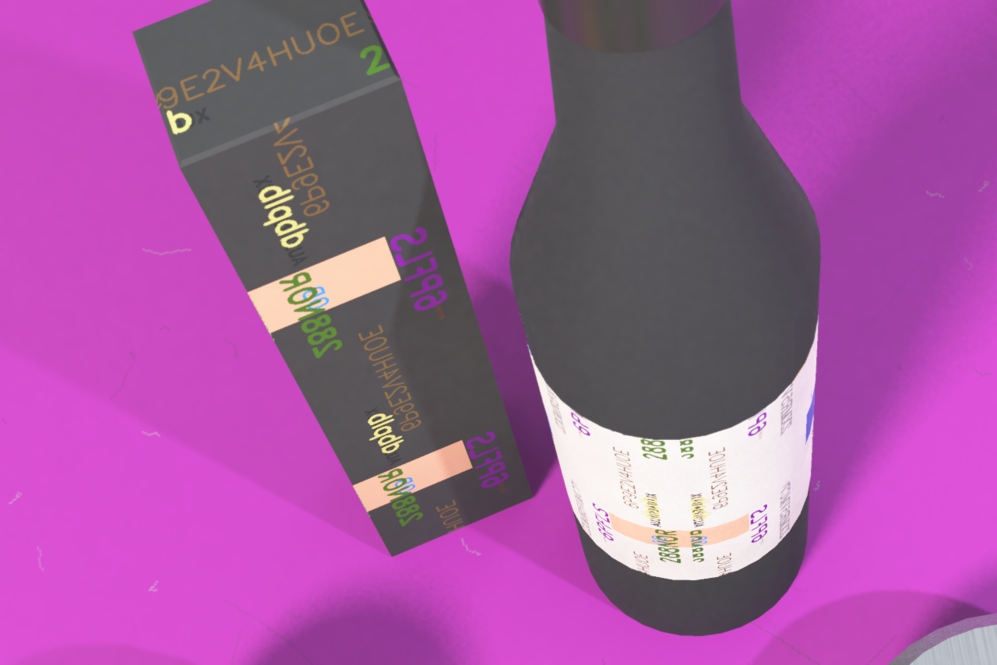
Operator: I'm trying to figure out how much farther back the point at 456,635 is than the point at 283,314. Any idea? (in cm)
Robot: 9.5 cm
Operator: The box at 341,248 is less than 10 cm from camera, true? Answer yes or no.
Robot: no
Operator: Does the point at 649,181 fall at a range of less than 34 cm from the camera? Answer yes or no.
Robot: yes
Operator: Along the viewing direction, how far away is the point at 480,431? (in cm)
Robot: 39.3 cm
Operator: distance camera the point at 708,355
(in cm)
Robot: 28.7 cm
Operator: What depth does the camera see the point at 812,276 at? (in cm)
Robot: 29.5 cm
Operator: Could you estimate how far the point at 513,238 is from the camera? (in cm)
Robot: 30.9 cm
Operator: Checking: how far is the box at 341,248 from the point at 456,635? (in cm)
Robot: 14.5 cm
